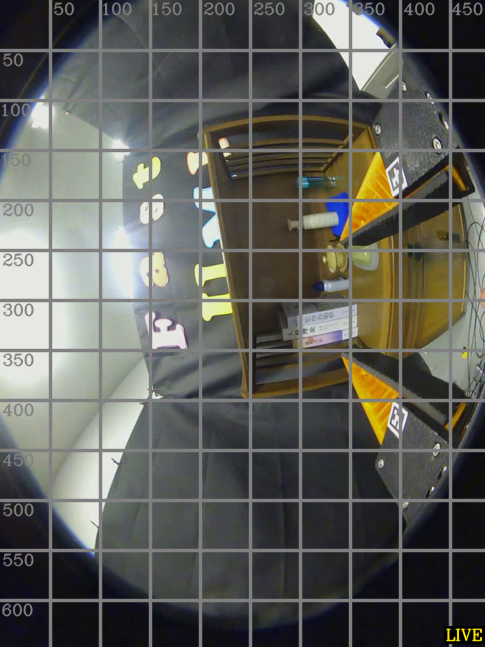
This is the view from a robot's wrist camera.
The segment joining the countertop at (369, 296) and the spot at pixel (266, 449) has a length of 81.5 cm.
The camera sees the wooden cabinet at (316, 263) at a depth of 69.0 cm.
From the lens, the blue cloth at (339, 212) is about 52.7 cm away.
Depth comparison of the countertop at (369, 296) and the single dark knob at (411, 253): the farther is the countertop.
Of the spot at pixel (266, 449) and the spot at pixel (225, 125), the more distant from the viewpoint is the spot at pixel (266, 449).
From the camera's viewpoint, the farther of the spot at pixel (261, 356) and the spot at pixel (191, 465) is the spot at pixel (191, 465).
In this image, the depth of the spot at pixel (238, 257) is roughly 53.5 cm.
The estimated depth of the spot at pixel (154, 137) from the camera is 102.6 cm.
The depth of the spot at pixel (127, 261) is 134.2 cm.
